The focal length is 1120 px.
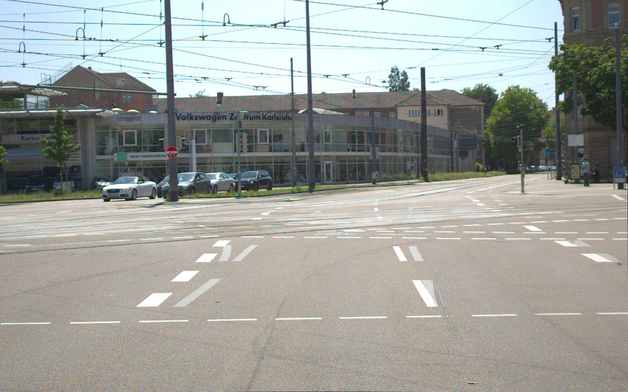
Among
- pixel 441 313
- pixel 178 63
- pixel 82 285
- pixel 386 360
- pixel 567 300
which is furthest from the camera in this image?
pixel 178 63

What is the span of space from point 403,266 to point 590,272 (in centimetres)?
289

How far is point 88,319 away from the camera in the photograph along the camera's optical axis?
11899mm

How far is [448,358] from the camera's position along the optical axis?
30.3 feet

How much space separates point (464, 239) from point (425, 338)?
13.1 metres

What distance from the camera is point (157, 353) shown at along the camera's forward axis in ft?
31.0

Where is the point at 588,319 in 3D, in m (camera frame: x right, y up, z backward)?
(2.92, -1.34, -11.84)

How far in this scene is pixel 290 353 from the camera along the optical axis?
31.5 ft

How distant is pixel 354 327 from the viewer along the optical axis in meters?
11.2

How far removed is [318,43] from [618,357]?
68.6 meters

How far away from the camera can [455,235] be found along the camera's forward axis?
24.4 m

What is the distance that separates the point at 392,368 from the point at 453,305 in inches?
168

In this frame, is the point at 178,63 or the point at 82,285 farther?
the point at 178,63

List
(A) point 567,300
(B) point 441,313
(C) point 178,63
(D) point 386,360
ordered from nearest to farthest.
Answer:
(D) point 386,360 → (B) point 441,313 → (A) point 567,300 → (C) point 178,63

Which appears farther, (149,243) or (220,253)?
(149,243)

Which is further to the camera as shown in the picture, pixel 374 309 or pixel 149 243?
pixel 149 243

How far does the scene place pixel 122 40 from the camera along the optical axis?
3305cm

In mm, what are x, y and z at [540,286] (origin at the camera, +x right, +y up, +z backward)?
(3106, -1271, -15207)

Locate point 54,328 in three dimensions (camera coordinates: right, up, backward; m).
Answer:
(-2.56, -1.35, -11.15)

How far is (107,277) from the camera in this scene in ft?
53.7

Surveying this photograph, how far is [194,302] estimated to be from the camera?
13.6 m

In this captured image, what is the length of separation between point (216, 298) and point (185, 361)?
450 cm

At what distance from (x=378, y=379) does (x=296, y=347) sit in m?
1.75
